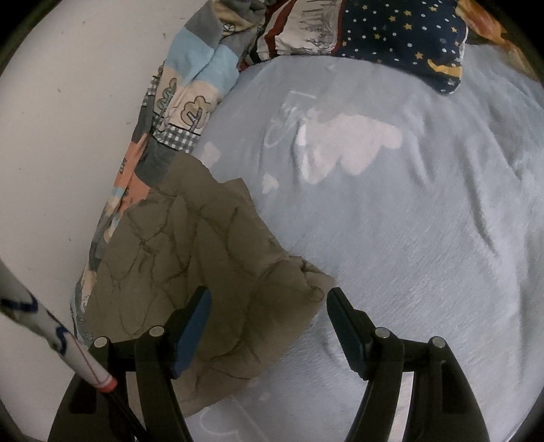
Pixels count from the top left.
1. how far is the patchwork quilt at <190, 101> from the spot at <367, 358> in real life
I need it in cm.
Around 58.4 cm.
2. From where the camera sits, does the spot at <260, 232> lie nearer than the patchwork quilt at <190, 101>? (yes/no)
Yes.
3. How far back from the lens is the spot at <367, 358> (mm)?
Around 61 mm.
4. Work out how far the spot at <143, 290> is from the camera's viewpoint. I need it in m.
Around 0.228 m.
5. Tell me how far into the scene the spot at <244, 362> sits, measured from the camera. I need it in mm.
Around 152 mm.
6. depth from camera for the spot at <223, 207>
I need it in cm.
Around 19.4 cm.
